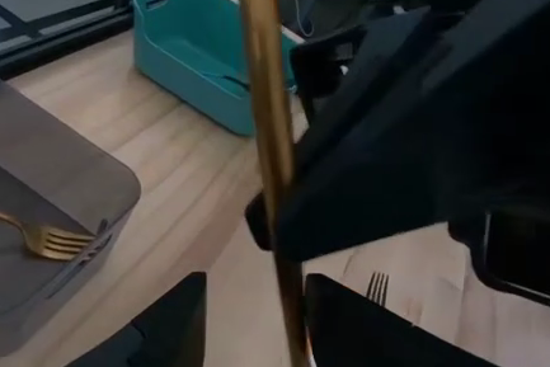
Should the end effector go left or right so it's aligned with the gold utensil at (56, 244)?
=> left
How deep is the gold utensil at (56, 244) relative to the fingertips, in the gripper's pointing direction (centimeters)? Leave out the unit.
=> 19.4
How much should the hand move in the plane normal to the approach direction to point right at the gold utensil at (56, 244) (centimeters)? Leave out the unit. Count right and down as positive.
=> [-13.9, 6.7]
